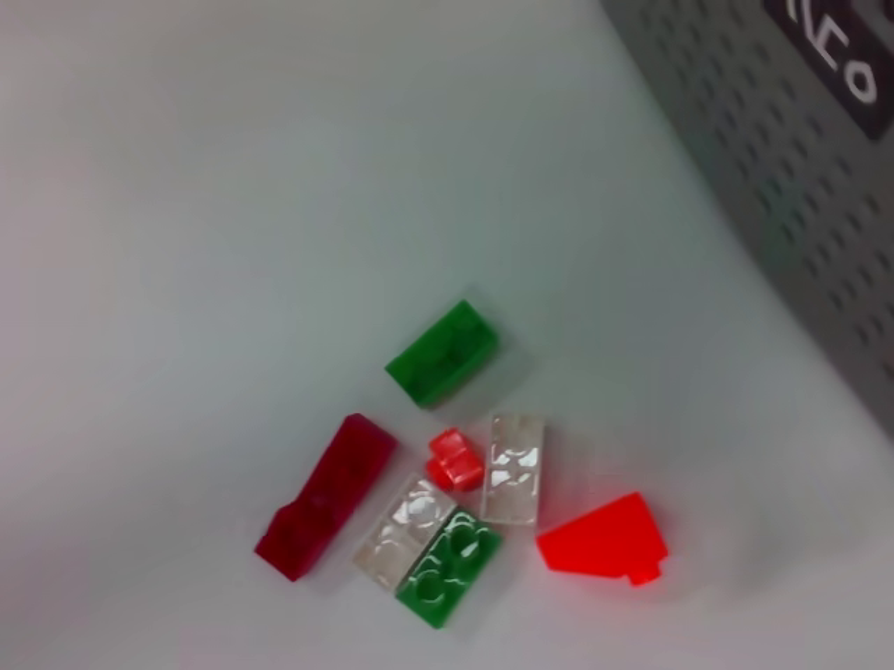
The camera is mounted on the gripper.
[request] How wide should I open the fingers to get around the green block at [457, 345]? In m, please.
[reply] About 0.019m.
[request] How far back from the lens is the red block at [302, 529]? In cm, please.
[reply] About 24.7cm.
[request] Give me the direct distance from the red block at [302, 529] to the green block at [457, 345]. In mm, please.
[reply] About 71mm.
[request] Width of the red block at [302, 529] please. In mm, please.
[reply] About 16mm.
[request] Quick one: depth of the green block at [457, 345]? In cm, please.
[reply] About 25.5cm.
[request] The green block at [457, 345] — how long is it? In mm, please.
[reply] About 32mm.
